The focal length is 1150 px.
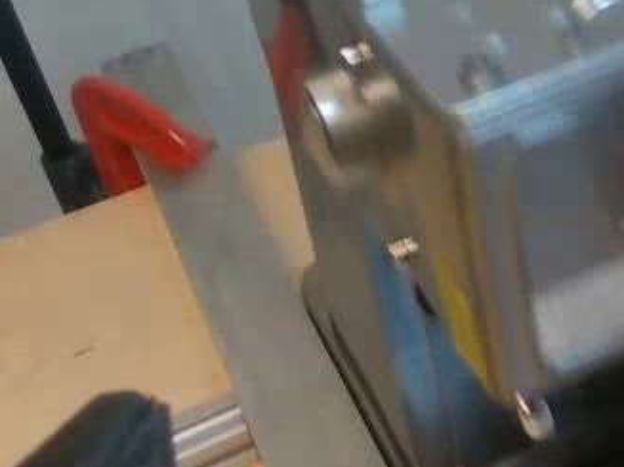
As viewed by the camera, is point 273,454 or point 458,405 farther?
point 273,454

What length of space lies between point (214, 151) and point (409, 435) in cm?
32.0

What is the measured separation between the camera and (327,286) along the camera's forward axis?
573mm

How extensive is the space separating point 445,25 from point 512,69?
0.03m

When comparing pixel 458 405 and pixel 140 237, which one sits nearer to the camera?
pixel 458 405

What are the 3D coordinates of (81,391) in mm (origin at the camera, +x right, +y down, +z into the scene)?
(-130, 90, 676)

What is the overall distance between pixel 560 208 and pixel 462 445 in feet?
0.77

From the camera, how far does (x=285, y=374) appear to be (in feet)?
1.95

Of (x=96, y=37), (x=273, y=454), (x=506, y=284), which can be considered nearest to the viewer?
(x=506, y=284)

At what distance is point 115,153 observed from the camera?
0.80 metres

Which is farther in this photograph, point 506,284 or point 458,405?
point 458,405

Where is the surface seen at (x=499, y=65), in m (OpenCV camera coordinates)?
(0.044, -0.040, 0.269)

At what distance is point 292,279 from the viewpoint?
25.53 inches

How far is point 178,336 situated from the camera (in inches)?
27.26

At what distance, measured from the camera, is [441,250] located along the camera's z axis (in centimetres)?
31.0

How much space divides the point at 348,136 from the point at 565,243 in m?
0.08

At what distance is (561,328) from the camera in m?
0.30

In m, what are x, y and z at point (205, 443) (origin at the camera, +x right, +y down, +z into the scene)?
(-0.054, 0.107, 0.599)

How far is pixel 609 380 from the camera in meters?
0.52

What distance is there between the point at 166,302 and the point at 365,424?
203 mm

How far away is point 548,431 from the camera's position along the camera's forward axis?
0.48 m

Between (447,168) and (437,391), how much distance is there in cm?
21.4

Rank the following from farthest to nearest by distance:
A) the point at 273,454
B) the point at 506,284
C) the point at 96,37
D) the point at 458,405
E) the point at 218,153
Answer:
1. the point at 96,37
2. the point at 218,153
3. the point at 273,454
4. the point at 458,405
5. the point at 506,284
